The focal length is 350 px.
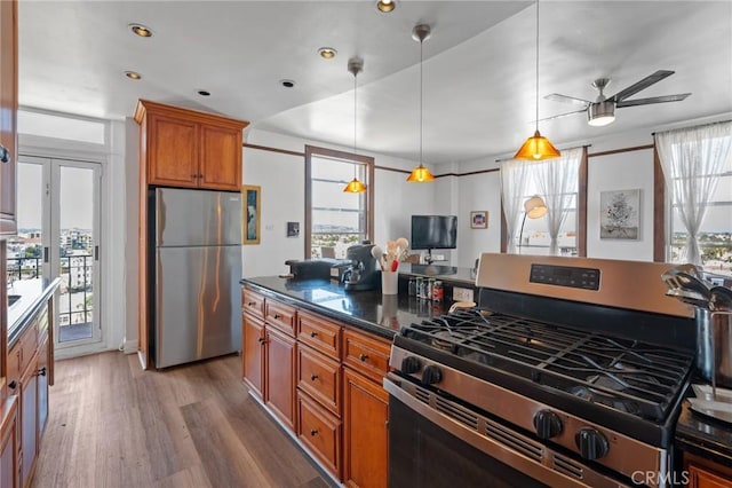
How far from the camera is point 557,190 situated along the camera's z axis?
5723mm

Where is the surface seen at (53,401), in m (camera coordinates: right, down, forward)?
(-2.44, 1.23, 2.76)

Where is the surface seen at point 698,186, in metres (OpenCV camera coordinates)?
(4.17, -0.73, 4.45)

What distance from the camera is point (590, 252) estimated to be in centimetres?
542

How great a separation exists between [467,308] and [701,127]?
15.9 feet

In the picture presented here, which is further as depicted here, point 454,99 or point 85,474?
point 454,99

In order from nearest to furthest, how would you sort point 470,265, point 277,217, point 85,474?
point 85,474, point 277,217, point 470,265

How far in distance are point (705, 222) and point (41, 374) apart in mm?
6689

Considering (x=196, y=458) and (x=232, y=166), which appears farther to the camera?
(x=232, y=166)

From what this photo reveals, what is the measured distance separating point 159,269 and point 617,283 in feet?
11.5

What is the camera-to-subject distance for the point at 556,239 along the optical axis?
575 centimetres

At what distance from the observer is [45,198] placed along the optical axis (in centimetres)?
363

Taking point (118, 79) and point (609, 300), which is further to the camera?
point (118, 79)

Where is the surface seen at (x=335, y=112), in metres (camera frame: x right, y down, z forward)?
(-0.36, -1.54, 4.16)

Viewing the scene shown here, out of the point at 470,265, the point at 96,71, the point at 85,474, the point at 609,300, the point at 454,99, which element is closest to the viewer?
the point at 609,300

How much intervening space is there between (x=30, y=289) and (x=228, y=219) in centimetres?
167

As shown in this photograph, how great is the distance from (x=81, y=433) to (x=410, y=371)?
8.04 feet

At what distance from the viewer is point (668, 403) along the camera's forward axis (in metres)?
0.77

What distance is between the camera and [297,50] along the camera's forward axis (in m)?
2.39

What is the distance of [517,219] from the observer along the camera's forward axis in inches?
246

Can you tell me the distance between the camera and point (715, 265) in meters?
4.39

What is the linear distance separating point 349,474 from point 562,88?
369 cm

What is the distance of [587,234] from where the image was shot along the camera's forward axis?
17.8 feet
